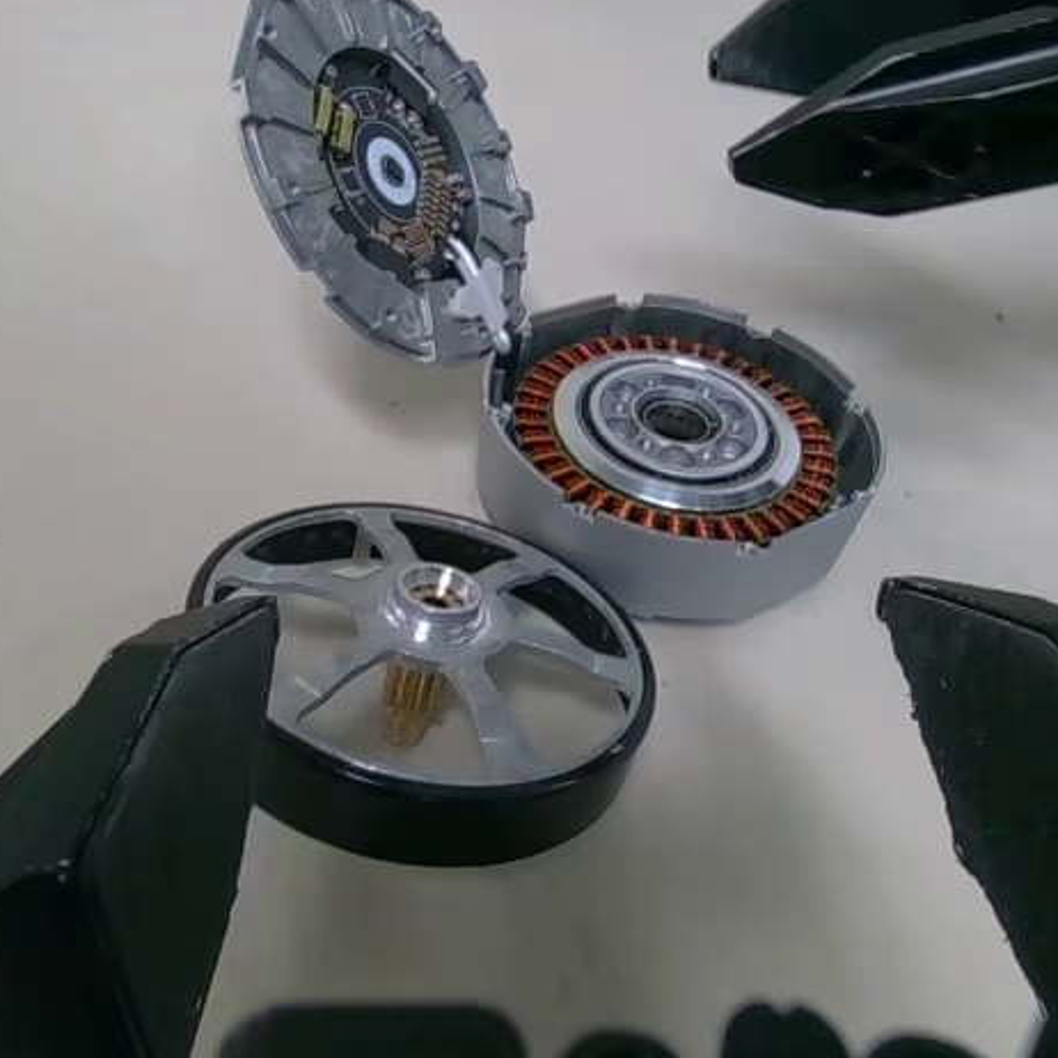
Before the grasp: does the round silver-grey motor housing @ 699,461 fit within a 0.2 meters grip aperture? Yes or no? Yes.
